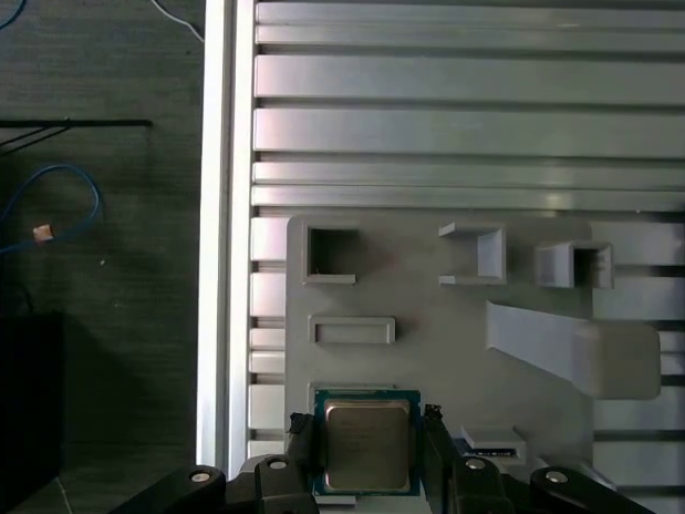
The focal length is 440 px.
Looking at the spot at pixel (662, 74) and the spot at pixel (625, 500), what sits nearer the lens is the spot at pixel (625, 500).
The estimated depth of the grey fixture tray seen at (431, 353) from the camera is 30.6 cm.
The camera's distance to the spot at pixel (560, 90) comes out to 32.2 cm.
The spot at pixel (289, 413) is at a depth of 30.3 cm.
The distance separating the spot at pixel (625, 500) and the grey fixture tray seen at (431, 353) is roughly 21.1 cm.
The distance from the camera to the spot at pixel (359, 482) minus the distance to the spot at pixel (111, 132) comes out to -103.4 cm.
